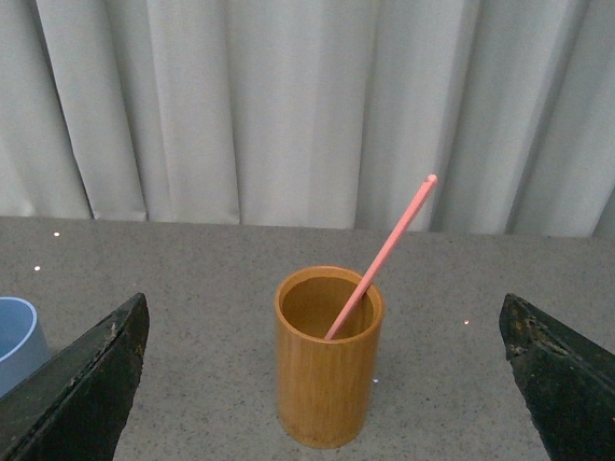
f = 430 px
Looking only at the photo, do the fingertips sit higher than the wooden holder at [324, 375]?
yes
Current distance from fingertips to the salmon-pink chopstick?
roughly 0.220 metres
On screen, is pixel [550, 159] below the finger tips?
no
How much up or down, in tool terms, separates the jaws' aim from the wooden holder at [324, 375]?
down 0.179 metres
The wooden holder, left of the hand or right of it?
right
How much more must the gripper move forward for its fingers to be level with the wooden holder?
roughly 0.123 metres
